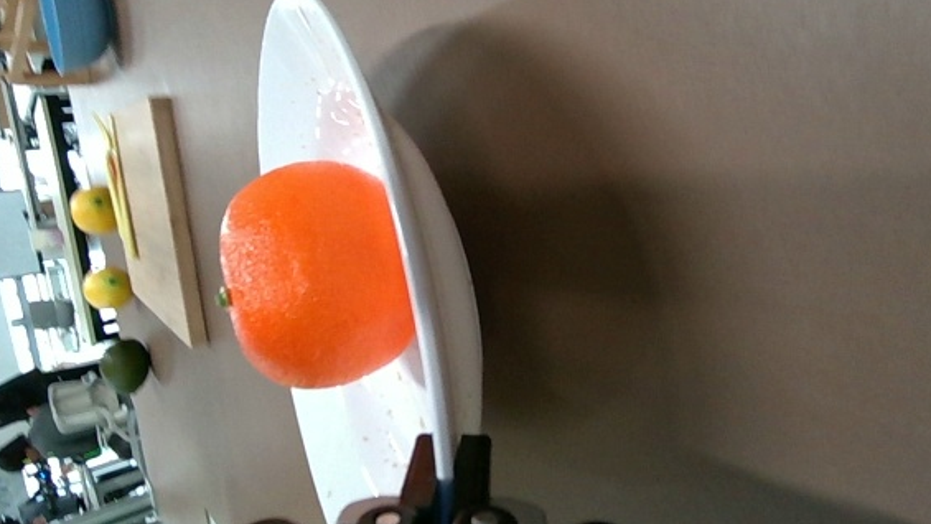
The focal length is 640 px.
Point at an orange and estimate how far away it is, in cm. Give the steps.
Pixel: (317, 299)
Opposite edges: (289, 165), (333, 384)
Size in the image = sqrt((333 - 289)^2 + (384 - 165)^2) = 223 px
Actual size ≈ 6.6 cm
Distance = focal length * actual size / size in the image = 640 * 6.6 / 223 = 18.9 cm
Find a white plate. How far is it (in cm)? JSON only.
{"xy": [320, 116], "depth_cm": 23.5}
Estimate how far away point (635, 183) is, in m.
0.17
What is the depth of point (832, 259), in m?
0.13
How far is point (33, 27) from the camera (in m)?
0.88
